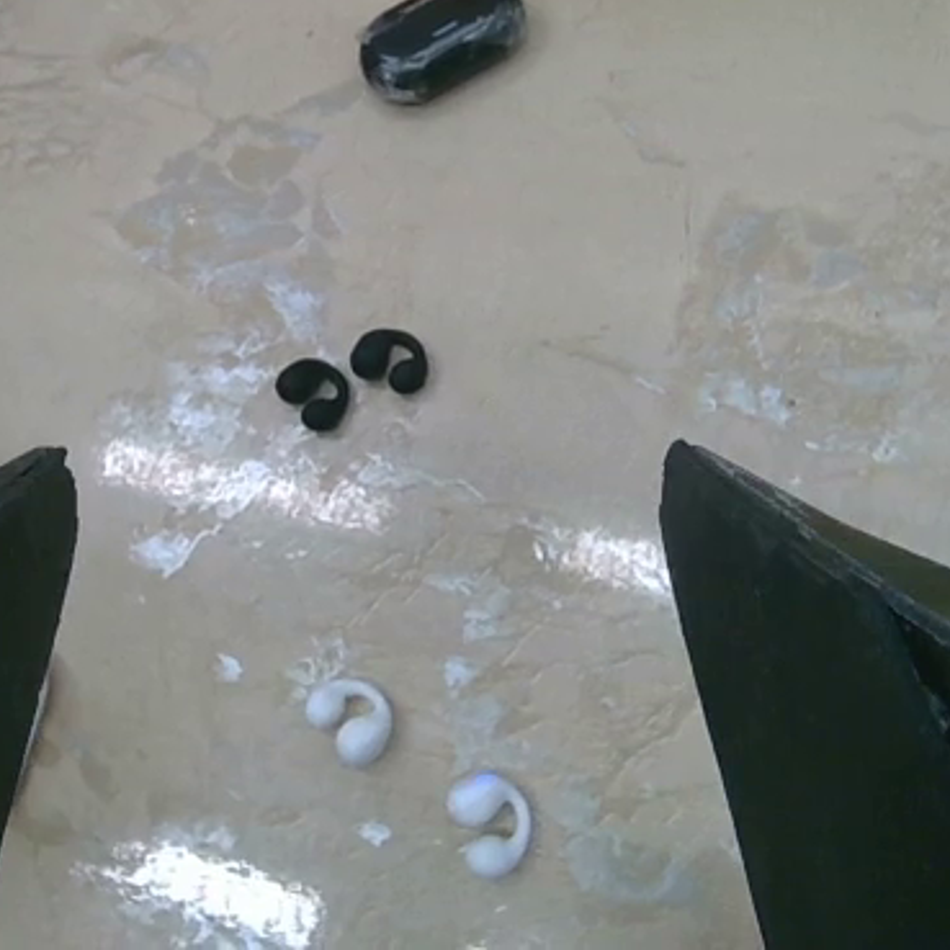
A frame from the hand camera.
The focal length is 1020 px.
remaining fingertip advance to the white earbud near <361, 742>? (Unit: centimetres) Leave out the unit.
2.2
